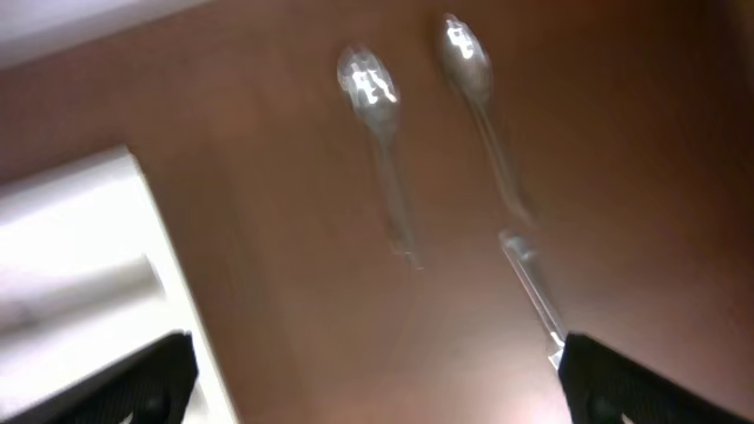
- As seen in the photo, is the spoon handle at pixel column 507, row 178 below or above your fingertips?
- above
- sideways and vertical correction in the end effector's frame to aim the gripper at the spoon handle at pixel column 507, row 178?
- 12.9 cm to the right; 5.5 cm down
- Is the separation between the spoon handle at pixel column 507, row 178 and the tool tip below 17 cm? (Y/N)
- N
